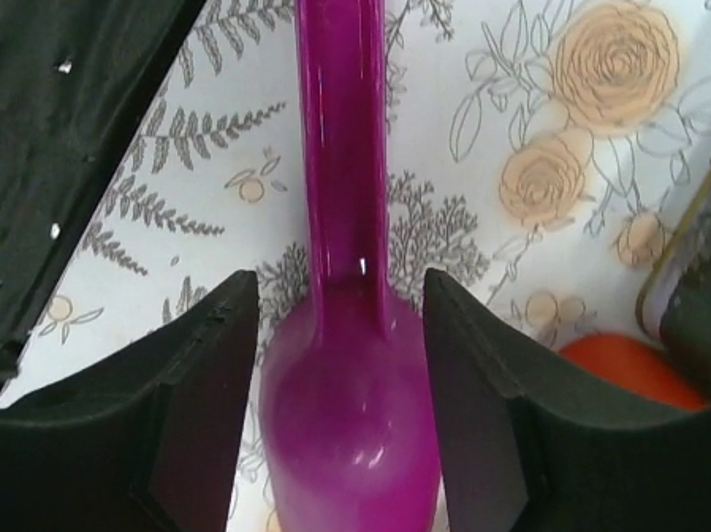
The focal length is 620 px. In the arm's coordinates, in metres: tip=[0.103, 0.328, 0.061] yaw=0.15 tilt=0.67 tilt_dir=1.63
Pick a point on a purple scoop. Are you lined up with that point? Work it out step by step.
Purple scoop: at (347, 410)
Going straight down, the gripper lands at: (333, 246)
Gap right in the picture ≈ 0.003 m
Gap up in the picture ≈ -0.040 m
Picture right, in the arm's axes = (cos(yaw), sin(yaw)) = (cos(0.15), sin(0.15)) = (0.989, 0.149)
Picture up, in the arm's axes = (-sin(yaw), cos(yaw)) = (-0.149, 0.989)
Move = gap right · picture right + gap up · picture up = 0.003 · (0.989, 0.149) + (-0.040) · (-0.149, 0.989) = (0.009, -0.039) m
Target = tip + move = (0.103, 0.328) + (0.009, -0.039) = (0.112, 0.289) m
Distance to move = √(0.009² + (-0.039)²) = 0.040 m
Lined up (within 0.02 m)? 0.040 ≥ 0.02, so no
